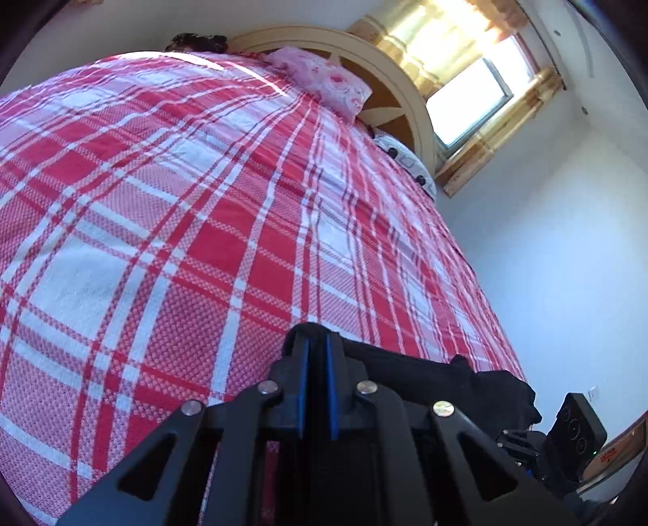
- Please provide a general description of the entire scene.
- The photograph shows a bedroom in which a bed with a red-and-white plaid cover stands before a curved headboard, with pillows near its head. A bright window with patterned curtains is set in the pale walls behind it. The black jaws of a gripper and a piece of dark fabric appear in the foreground.
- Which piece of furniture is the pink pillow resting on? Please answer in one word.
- Bed
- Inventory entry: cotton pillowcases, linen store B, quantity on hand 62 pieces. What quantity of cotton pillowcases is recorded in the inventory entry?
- The inventory entry records 62 pieces.
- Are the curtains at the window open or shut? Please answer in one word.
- Open
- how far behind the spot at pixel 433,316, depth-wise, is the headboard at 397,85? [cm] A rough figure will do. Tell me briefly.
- Estimated 94 cm.
